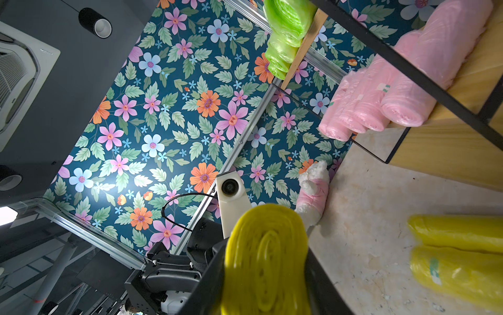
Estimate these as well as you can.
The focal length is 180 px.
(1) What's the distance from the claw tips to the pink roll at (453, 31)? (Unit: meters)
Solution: 0.289
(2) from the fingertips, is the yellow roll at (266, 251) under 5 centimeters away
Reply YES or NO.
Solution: YES
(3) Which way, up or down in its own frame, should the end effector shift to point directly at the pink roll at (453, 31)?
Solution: up
